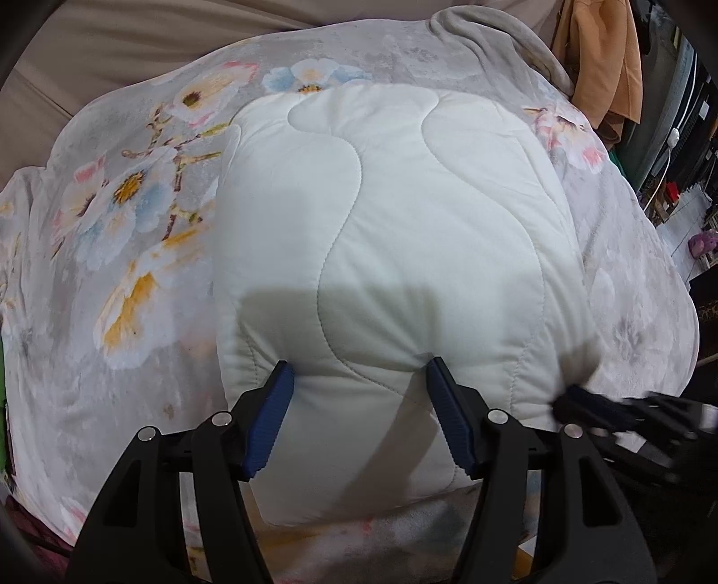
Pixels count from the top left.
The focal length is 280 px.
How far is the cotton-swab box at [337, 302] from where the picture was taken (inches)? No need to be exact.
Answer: This photo doesn't show any cotton-swab box.
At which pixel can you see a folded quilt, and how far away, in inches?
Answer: [395, 234], 5 in
